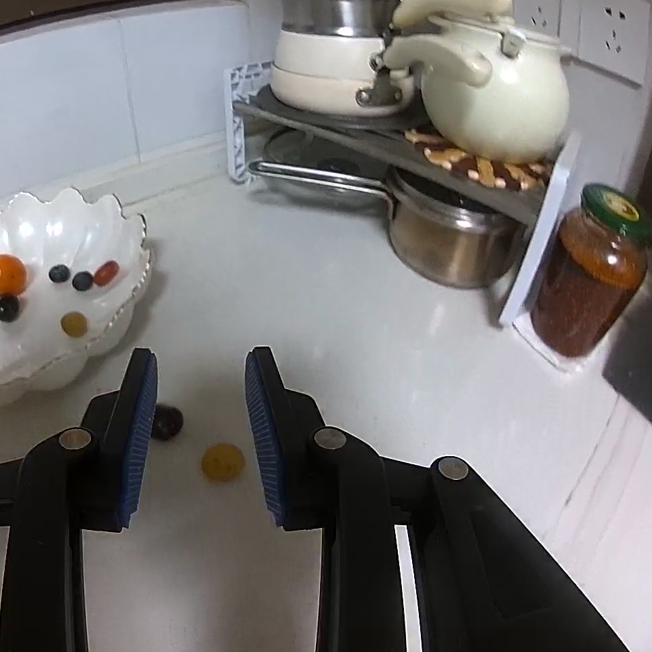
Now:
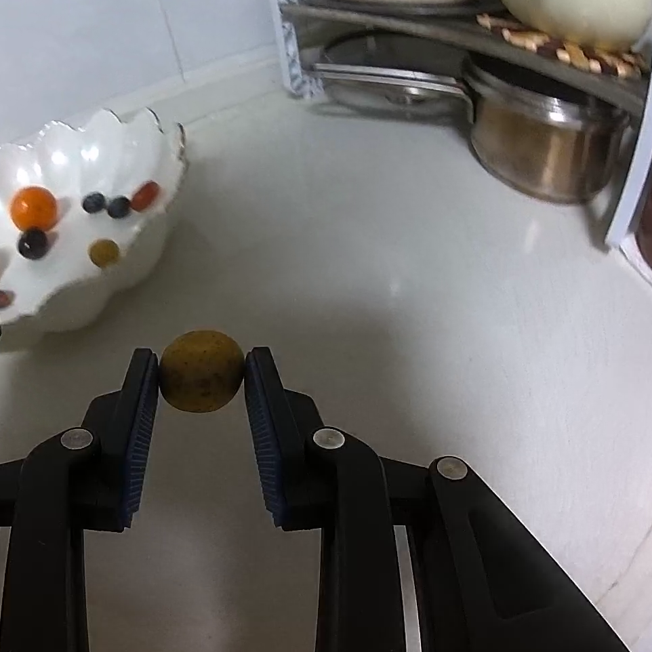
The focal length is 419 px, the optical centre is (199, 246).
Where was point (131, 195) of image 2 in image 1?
[93, 271]
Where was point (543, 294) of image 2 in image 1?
[440, 366]
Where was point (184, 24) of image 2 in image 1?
[145, 110]
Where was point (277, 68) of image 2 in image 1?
[223, 155]
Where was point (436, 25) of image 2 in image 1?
[367, 140]
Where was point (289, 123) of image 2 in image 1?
[229, 207]
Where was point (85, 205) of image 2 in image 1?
[51, 275]
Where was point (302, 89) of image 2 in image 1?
[244, 176]
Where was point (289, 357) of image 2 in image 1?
[230, 416]
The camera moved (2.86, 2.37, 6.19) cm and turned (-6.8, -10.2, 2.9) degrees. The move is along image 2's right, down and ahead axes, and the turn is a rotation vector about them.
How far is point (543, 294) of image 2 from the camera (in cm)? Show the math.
Match in image 1: (440, 366)
Lens distortion: too large to triangulate
Estimated depth ≈ 20.6 cm
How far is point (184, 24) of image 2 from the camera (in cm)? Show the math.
Match in image 1: (145, 110)
Lens distortion: too large to triangulate
Estimated depth ≈ 44.3 cm
